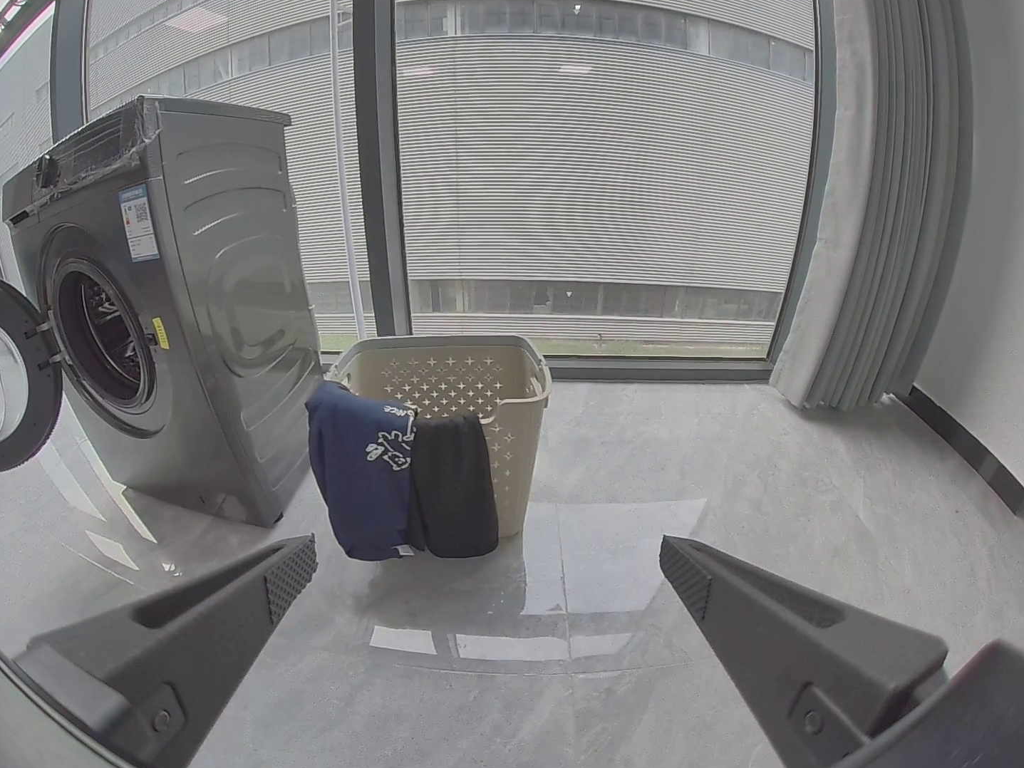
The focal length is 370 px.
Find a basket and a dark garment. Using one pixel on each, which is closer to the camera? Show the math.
Basket: at (446, 375), depth ≈ 79.5 cm
Dark garment: at (451, 470), depth ≈ 55.9 cm
Comparison: 55.9 < 79.5
Closer: dark garment
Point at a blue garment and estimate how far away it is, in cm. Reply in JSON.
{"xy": [360, 440], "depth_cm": 52.0}
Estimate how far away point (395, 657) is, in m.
0.489
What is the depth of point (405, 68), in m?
0.934
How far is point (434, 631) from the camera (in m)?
0.535
